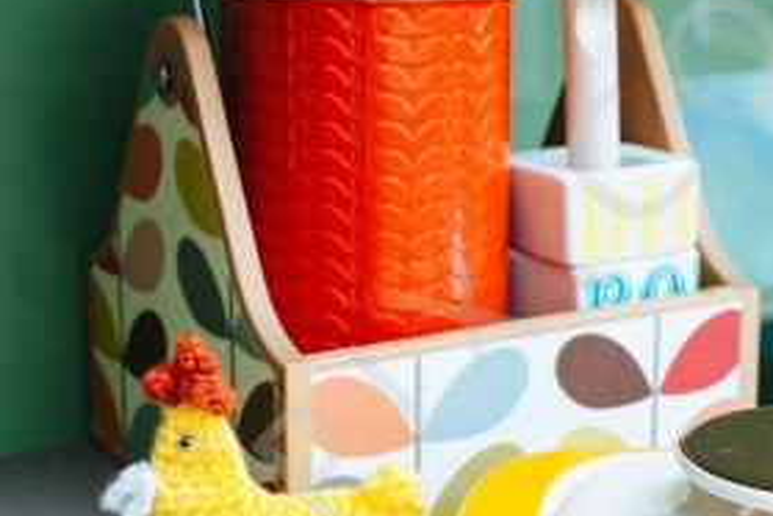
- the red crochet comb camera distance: 88.8 centimetres.
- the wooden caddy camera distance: 96.9 centimetres.
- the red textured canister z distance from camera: 99.2 centimetres.
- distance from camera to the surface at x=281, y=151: 100.8 centimetres.
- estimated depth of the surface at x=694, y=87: 133.0 centimetres.
